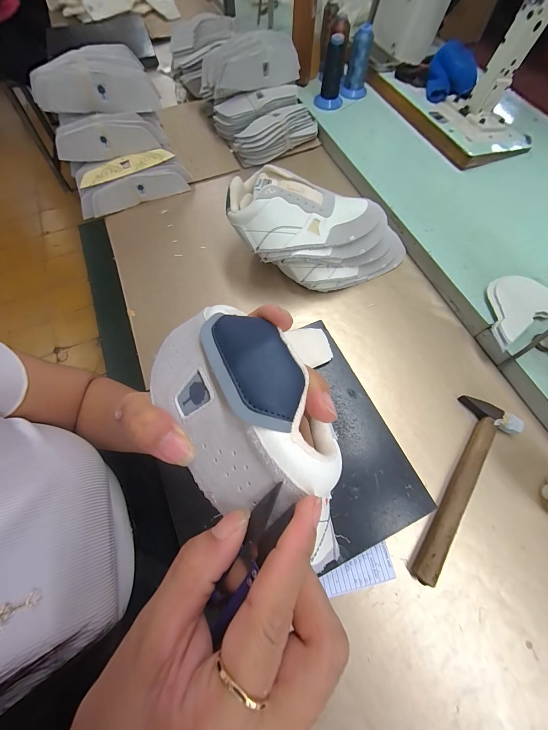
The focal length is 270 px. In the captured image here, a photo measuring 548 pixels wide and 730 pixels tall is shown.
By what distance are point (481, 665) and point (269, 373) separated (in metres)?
0.432

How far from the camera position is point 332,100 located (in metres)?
0.655

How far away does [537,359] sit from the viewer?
0.406 m

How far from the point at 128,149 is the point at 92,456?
1.992 ft

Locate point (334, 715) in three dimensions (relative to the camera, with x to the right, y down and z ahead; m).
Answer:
(0.063, 0.367, 0.283)

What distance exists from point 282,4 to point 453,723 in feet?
5.369

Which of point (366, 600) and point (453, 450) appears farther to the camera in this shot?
point (453, 450)

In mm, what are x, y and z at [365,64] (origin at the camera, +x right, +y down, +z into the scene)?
(217, -710, 639)

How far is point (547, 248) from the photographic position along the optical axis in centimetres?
49.3

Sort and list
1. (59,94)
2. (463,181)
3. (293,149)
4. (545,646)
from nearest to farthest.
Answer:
(545,646) → (59,94) → (463,181) → (293,149)

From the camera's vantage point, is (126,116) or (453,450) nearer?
(453,450)

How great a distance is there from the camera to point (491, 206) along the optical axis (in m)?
0.534

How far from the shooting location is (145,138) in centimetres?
53.9

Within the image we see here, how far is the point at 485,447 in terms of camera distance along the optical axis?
37.0cm

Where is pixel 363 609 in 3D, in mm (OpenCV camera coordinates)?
(104, 285, 315)

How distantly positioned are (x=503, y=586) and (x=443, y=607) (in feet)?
0.260

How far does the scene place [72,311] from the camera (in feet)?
4.656

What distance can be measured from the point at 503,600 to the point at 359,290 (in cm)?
46.2

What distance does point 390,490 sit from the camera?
1.125 ft

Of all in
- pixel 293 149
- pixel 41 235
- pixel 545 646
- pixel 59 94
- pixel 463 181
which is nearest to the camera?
pixel 545 646

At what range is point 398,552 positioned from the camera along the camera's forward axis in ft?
1.105

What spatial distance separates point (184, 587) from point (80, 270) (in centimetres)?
177.7

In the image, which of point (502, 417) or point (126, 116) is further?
point (126, 116)
